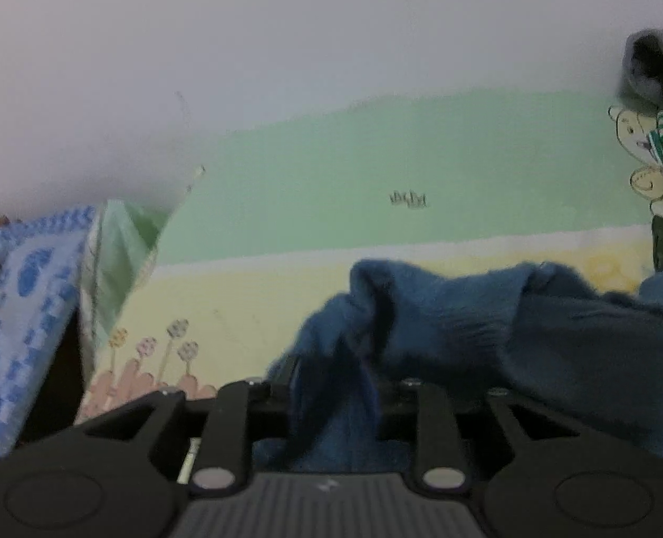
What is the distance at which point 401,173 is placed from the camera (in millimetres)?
344

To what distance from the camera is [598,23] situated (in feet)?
0.977

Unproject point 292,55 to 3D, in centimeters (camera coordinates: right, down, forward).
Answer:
(-4.3, -23.9, 39.1)

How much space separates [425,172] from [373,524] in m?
0.322

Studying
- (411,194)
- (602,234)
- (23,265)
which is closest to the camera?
(602,234)

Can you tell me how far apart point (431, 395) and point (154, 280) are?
28.8 centimetres

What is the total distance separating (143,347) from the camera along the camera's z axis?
0.885ft

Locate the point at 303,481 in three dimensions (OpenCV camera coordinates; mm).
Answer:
(-5, 37, 61)

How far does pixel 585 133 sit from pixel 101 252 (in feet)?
1.861

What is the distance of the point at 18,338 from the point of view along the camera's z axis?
33.3 centimetres

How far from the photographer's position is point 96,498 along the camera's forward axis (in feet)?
0.156

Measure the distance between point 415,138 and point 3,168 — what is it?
704mm

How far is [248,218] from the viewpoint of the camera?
346 mm

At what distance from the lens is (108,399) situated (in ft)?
0.796

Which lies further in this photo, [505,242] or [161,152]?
[161,152]

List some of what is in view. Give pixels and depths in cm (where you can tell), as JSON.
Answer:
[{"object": "yellow-and-green bed sheet", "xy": [319, 193], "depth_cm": 34.8}, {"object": "blue fleecy garment", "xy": [504, 319]}]

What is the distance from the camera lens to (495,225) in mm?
278

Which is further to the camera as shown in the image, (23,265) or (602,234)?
(23,265)
